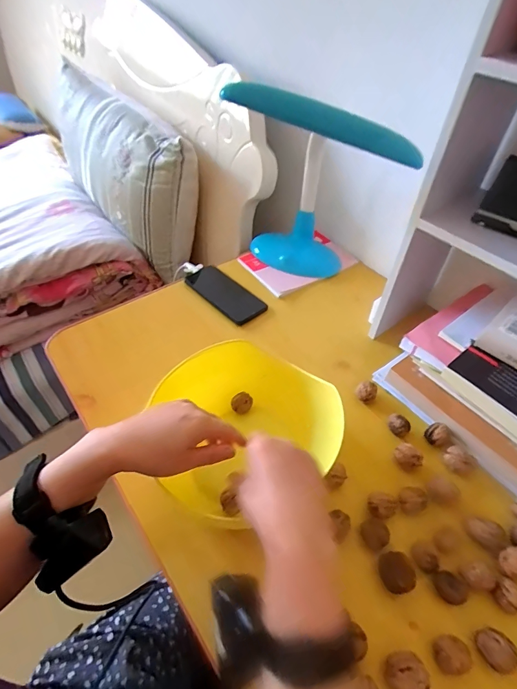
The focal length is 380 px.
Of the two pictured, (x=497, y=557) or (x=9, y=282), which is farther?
(x=9, y=282)

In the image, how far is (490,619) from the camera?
37.6 cm

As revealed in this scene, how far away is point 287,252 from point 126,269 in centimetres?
40.0

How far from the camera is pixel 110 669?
455 millimetres

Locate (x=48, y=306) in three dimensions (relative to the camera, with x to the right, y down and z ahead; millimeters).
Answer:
(-479, -86, 862)

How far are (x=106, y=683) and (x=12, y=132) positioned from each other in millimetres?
1687

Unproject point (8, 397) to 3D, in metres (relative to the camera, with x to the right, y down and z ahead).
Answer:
(-0.586, 0.124, 0.888)

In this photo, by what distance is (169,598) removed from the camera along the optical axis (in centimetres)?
54.2

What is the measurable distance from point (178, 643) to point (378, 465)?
1.156ft

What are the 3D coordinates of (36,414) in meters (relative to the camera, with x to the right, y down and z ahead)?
(-0.540, 0.171, 0.921)

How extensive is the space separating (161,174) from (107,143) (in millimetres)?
189

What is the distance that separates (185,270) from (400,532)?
0.552 meters

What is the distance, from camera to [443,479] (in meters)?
0.450

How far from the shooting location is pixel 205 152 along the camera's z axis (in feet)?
2.757

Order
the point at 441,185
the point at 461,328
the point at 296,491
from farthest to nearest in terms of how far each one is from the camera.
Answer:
the point at 461,328 → the point at 441,185 → the point at 296,491

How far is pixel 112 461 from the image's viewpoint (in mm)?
321

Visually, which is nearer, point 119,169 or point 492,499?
point 492,499

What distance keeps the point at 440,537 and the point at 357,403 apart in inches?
7.55

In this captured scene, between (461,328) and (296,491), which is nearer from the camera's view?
(296,491)

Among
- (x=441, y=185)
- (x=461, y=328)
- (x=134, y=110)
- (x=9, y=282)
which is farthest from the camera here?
(x=134, y=110)

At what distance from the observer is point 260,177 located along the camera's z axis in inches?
28.95

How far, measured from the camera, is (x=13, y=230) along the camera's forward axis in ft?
2.808

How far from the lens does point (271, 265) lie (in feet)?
2.518
